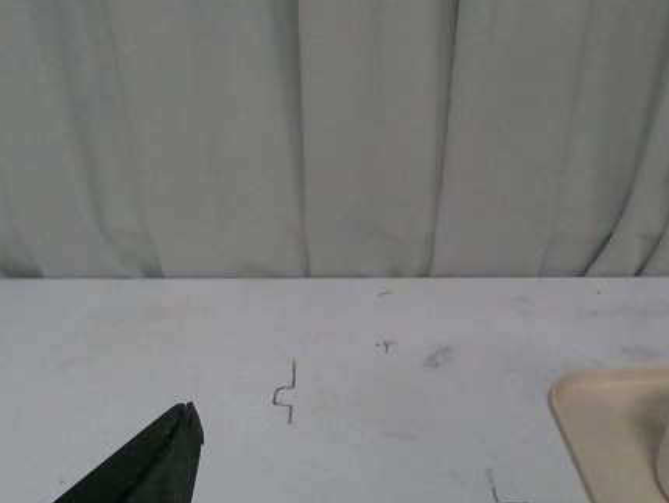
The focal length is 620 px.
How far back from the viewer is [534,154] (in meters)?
0.526

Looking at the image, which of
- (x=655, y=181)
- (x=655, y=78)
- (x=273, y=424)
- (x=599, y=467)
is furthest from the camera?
(x=655, y=181)

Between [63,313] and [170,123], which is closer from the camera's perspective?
[170,123]

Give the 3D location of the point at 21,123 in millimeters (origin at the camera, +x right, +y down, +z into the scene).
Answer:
(-250, -102, 521)

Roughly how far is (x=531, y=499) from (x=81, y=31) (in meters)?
0.467

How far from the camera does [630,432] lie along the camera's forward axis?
0.424 metres

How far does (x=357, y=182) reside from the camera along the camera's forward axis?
548 mm

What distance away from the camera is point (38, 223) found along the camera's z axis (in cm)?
58.4

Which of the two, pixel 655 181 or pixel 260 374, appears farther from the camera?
pixel 655 181

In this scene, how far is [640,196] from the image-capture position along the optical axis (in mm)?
551

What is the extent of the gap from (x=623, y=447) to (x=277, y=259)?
0.347 m

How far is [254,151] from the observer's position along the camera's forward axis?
536 mm

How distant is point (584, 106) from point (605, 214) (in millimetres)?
117

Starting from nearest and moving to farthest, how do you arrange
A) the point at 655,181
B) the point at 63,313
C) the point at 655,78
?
the point at 655,78 → the point at 655,181 → the point at 63,313

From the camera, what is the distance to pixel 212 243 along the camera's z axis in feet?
1.958

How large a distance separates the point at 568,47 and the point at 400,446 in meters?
0.327

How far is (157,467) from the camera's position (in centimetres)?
8.4

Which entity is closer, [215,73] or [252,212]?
[215,73]

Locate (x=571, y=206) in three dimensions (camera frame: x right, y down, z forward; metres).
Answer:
(0.221, -0.042, 0.565)

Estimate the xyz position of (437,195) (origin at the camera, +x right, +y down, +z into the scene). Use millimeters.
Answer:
(93, -50, 555)

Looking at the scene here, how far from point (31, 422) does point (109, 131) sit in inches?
9.37

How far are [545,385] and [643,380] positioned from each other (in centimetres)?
7.9

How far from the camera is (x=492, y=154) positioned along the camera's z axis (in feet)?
1.727
